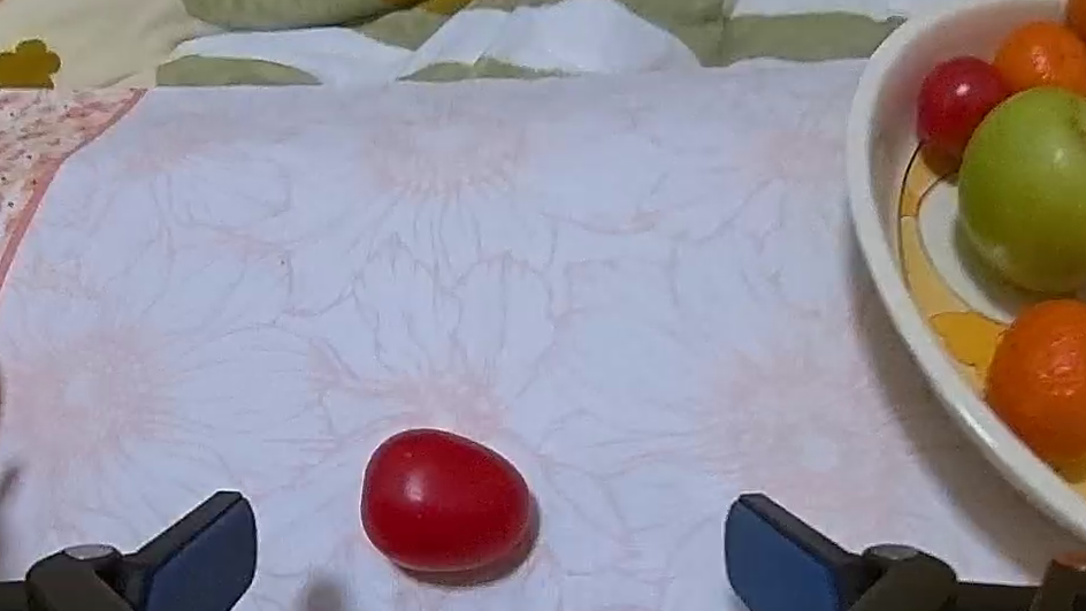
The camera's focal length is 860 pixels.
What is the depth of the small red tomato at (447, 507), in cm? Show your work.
Real size ≈ 3.8 cm
Edge pixels: (360, 497), (539, 519)
Size in pixels = √((539 − 360)² + (519 − 497)²) = 180 px
Distance from the camera = focal length × real size / size in pixels = 860 × 3.8 / 180 = 18.2 cm
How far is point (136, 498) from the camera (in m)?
0.20
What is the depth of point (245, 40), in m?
0.62
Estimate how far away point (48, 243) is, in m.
0.26
